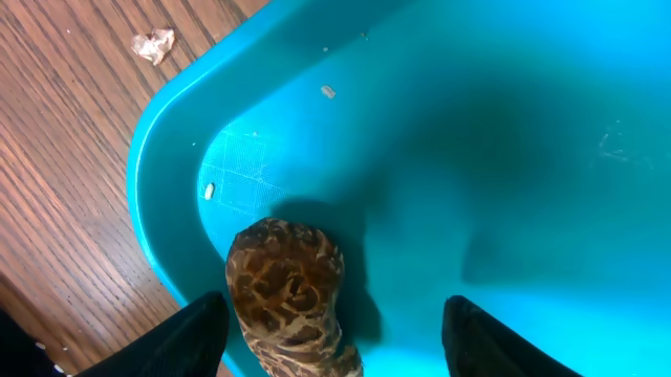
quick q: point <150, 307> under 28 cm from the cam?
A: No
B: Yes
-> B
If I'm looking through this camera, how far away is point <620, 162>?
A: 2.0 cm
B: 19.4 cm
C: 4.2 cm
D: 9.0 cm
-> D
What's the z-distance of point <300, 287> from the camera?
A: 17.4 cm
B: 9.5 cm
C: 5.2 cm
-> B
